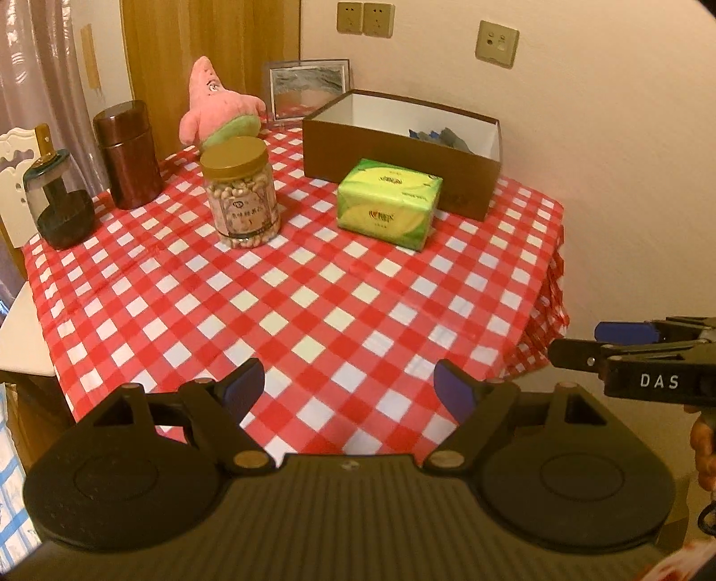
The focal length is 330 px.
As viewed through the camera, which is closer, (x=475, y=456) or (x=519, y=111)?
(x=475, y=456)

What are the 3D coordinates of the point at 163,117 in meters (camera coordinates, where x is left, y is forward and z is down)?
(0.429, 0.615, -0.382)

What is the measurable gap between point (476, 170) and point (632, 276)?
19.41 inches

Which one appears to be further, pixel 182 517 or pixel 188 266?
pixel 188 266

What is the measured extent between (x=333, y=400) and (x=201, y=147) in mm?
598

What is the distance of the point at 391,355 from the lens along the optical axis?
0.361 meters

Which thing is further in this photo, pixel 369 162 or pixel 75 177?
pixel 75 177

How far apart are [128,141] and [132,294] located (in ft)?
0.951

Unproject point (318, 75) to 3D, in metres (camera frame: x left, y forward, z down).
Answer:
(0.078, 0.723, -0.521)

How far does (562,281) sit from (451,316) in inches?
18.85

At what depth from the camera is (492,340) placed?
0.372 metres

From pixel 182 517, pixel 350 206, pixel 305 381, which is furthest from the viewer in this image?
pixel 350 206

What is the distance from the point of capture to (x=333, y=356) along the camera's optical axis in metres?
0.358

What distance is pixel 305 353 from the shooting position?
35.9 cm

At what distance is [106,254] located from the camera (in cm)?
44.8

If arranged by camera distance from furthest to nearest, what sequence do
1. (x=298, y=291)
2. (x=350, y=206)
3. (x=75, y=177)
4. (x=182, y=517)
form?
1. (x=75, y=177)
2. (x=350, y=206)
3. (x=298, y=291)
4. (x=182, y=517)

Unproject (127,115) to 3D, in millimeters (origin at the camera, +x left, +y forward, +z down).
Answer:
(388, 436, -292)

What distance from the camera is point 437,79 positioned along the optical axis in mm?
642

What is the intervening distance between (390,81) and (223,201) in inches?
22.38

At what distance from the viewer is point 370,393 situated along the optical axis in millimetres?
328

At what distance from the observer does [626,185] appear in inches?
19.16

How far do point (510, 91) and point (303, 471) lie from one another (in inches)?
29.32

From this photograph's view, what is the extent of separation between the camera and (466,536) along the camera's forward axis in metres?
0.039
